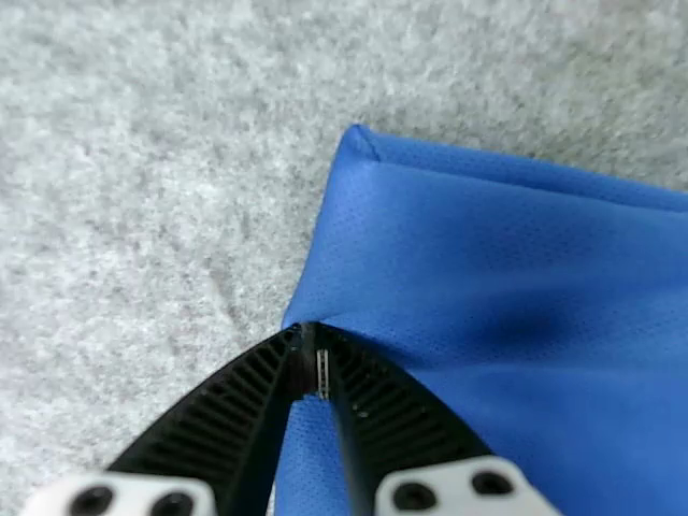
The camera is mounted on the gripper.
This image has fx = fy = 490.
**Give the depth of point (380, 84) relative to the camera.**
10.0 cm.

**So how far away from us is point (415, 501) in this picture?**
7.3 cm.

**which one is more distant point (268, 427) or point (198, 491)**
Point (268, 427).

